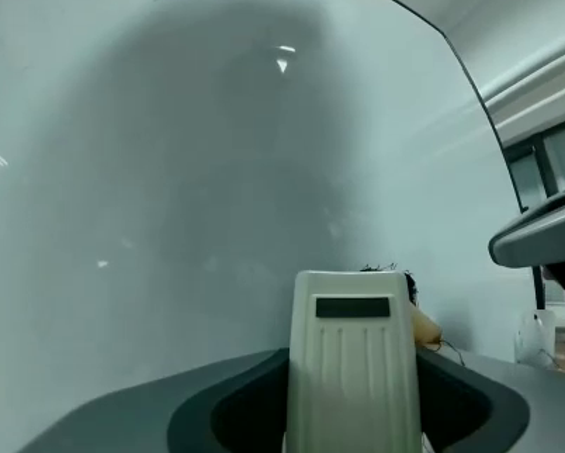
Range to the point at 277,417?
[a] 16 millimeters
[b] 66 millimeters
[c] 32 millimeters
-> [b] 66 millimeters
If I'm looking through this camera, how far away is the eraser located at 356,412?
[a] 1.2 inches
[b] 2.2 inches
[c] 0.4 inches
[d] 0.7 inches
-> [b] 2.2 inches
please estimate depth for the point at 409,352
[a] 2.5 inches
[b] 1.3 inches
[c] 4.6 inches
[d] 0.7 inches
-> [a] 2.5 inches
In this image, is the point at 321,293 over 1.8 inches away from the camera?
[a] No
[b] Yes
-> [b] Yes
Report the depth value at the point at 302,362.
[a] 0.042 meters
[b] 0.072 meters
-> [b] 0.072 meters
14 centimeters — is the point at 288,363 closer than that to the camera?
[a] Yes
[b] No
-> [a] Yes
